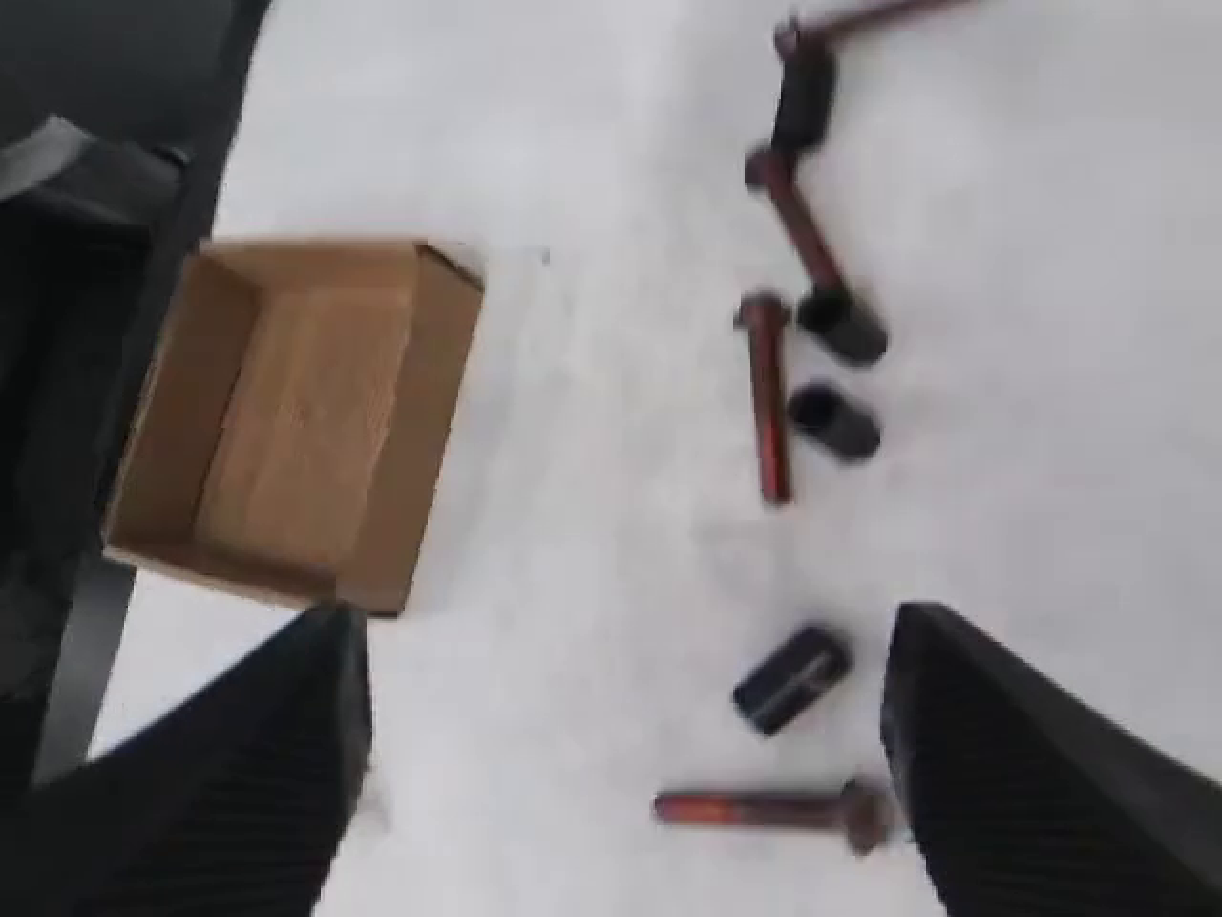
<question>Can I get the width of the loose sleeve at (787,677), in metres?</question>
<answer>approx. 0.017 m</answer>
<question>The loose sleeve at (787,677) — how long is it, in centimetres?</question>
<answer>approx. 3.8 cm</answer>
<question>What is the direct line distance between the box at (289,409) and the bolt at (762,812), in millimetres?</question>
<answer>approx. 282 mm</answer>
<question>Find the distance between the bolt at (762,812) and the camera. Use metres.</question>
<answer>approx. 0.275 m</answer>
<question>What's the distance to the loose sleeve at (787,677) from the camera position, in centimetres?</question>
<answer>approx. 27.2 cm</answer>
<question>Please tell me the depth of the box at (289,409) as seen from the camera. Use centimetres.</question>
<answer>approx. 44.1 cm</answer>
